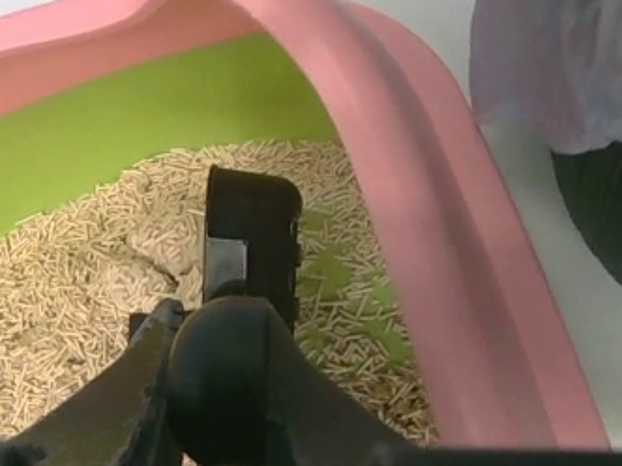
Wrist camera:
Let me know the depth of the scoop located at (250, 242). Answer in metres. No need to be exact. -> The depth is 0.20 m.
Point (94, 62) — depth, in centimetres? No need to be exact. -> Somewhere near 24 cm.
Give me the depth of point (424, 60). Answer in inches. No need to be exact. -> 9 in, roughly.
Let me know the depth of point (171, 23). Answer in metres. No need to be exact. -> 0.21 m from the camera.
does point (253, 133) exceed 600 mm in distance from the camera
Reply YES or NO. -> NO
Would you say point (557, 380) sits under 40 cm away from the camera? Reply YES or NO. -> YES
